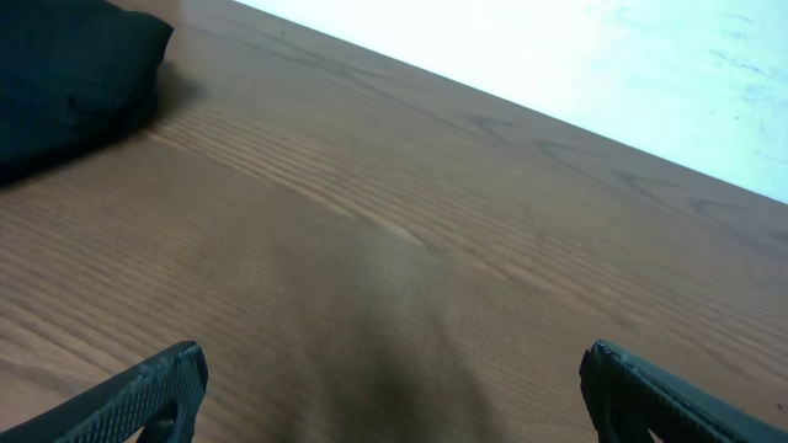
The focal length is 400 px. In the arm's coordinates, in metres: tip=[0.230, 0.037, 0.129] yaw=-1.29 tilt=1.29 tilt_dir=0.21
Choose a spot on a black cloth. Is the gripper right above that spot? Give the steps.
Black cloth: pixel (83, 47)
Where the gripper would land: below the picture
Error right in the picture ≈ -0.222 m
Error up in the picture ≈ 0.258 m
Picture right, in the arm's axes = (cos(yaw), sin(yaw)) = (cos(-1.29), sin(-1.29)) = (0.277, -0.961)
Picture up, in the arm's axes = (-sin(yaw), cos(yaw)) = (0.961, 0.277)
Move = error right × picture right + error up × picture up = -0.222 × (0.277, -0.961) + 0.258 × (0.961, 0.277) = (0.186, 0.285) m
New position = tip + move = (0.230, 0.037) + (0.186, 0.285) = (0.416, 0.322) m
Length of the move = √(0.186² + 0.285²) = 0.340 m
Lined up (within 0.02 m)? 0.340 ≥ 0.02, so no
